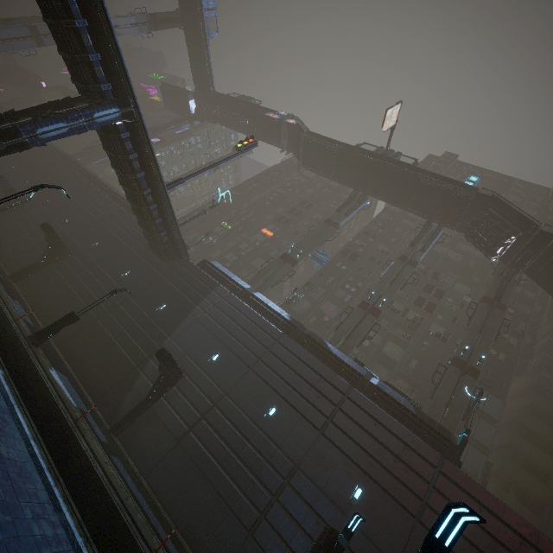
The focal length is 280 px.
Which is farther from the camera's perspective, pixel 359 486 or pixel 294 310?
pixel 294 310

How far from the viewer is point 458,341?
33062 millimetres

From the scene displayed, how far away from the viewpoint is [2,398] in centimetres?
862

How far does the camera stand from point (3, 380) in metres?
9.58

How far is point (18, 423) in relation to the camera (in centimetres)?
838

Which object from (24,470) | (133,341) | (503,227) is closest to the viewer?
(24,470)

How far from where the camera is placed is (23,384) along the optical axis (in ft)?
35.3

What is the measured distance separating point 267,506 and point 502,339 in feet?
105

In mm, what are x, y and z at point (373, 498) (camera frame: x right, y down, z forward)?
(5183, 11817, 14742)

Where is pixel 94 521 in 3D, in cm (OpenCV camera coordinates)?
(-531, 716, 808)

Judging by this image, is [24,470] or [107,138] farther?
[107,138]

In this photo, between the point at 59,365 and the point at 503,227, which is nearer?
the point at 59,365

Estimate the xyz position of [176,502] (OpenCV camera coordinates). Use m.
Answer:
(-5.28, 11.94, 14.62)

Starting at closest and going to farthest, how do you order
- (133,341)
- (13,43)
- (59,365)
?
(59,365)
(133,341)
(13,43)

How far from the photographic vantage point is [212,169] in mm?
46875

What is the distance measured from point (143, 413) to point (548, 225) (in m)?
38.5

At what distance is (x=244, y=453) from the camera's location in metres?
15.9

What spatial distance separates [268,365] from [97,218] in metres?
25.7

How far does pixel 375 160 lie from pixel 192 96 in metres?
43.7

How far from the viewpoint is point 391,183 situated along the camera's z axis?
36.1 m

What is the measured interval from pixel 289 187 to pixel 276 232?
13491mm

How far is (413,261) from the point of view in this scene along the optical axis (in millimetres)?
32094

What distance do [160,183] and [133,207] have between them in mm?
3465
